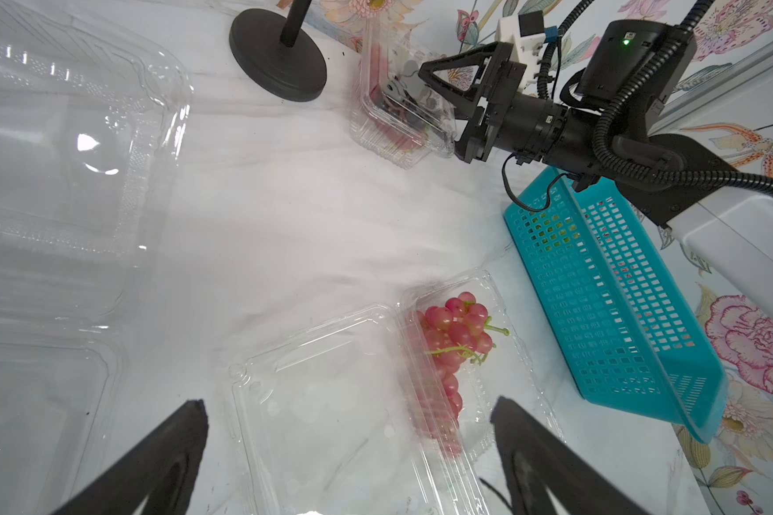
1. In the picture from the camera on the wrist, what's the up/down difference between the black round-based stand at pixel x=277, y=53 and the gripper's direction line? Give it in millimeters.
120 up
